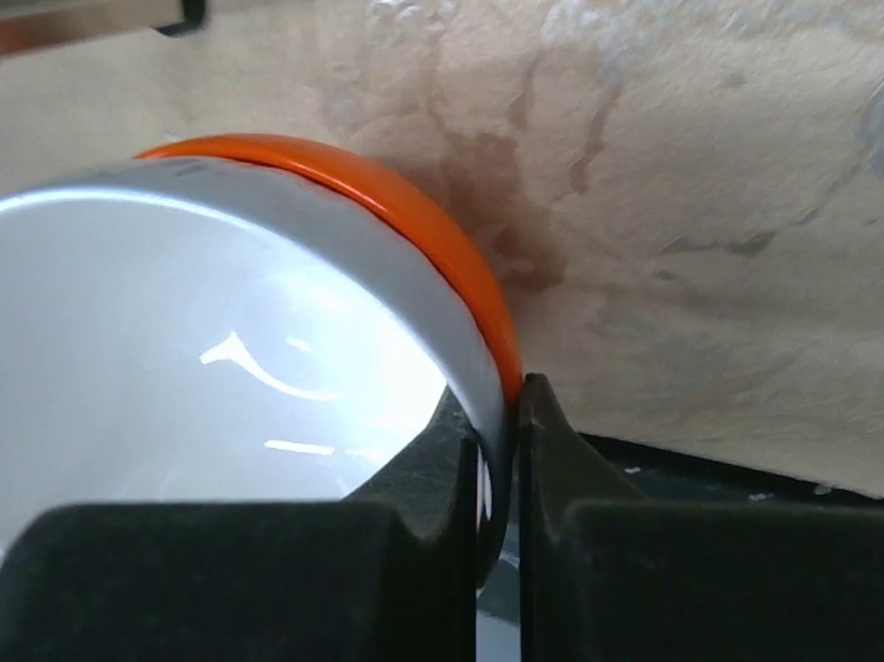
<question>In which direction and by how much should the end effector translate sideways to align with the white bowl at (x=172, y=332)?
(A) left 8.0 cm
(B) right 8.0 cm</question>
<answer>A</answer>
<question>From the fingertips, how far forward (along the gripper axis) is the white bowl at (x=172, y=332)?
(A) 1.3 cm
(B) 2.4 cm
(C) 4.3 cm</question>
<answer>A</answer>
